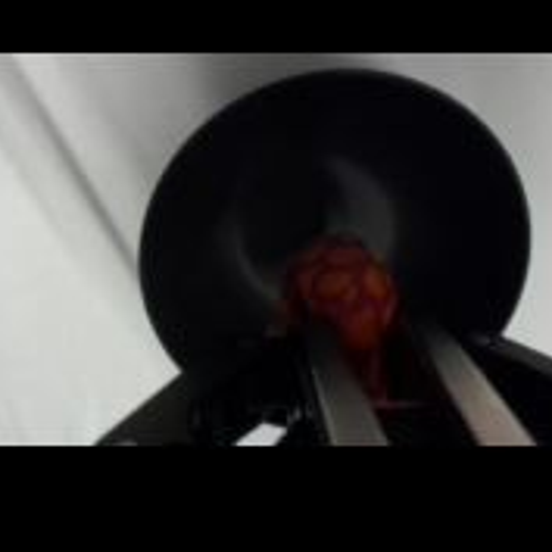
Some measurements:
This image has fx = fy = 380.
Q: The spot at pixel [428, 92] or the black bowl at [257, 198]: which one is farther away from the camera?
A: black bowl at [257, 198]
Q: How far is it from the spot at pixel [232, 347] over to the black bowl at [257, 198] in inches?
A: 5.0
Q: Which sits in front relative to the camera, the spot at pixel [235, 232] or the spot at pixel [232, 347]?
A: spot at pixel [232, 347]
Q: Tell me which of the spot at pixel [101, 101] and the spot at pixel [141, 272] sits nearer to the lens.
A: spot at pixel [141, 272]
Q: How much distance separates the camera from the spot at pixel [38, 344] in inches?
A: 9.8
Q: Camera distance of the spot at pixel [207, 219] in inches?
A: 8.1
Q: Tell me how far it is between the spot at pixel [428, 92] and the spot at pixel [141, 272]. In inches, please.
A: 5.4
